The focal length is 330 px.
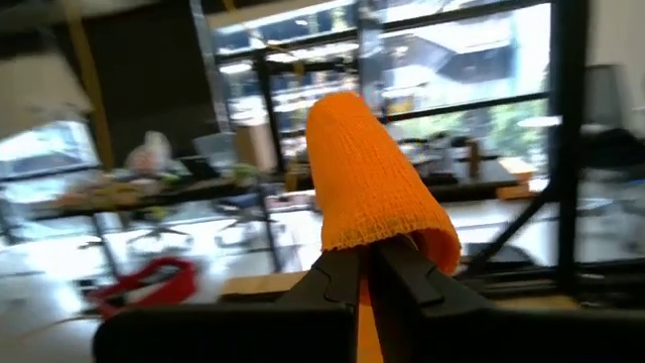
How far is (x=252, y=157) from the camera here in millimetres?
2303

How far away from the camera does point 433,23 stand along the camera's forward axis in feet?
10.396

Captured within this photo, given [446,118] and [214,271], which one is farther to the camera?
[446,118]

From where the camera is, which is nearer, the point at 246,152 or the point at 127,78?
the point at 246,152

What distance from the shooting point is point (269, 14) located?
10.645 ft

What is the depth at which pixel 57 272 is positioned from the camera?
3.362 meters

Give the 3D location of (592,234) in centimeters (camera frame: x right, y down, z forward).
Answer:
(180.7, 33.5, 218.6)

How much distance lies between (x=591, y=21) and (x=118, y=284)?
3.000 m

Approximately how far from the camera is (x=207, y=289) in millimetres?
2620

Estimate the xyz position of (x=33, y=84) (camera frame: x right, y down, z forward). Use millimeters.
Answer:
(-3330, -1150, 3686)

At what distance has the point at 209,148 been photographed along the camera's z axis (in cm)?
350.0

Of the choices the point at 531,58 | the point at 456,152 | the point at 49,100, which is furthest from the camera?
the point at 49,100

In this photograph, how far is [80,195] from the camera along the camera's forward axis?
2.223 meters

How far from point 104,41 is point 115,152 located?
1.170 metres

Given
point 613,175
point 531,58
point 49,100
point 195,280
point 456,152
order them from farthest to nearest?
1. point 49,100
2. point 531,58
3. point 195,280
4. point 613,175
5. point 456,152

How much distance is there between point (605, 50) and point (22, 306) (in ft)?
16.687

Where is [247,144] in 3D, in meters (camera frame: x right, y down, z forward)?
(-0.562, -0.290, 2.352)

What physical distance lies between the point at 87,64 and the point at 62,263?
2.165 meters

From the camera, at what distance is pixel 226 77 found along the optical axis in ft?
11.184

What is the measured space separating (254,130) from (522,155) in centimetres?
276.8

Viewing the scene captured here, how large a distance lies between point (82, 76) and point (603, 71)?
4.737 metres

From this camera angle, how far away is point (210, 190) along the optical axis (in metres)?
2.111

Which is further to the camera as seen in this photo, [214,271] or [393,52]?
[393,52]
